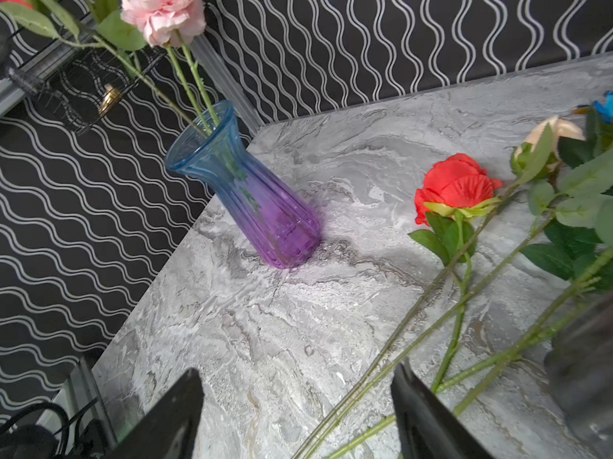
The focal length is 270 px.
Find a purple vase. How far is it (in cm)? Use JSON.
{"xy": [277, 221], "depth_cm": 35.2}
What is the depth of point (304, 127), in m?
0.655
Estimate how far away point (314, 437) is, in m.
0.269
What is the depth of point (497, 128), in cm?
35.7
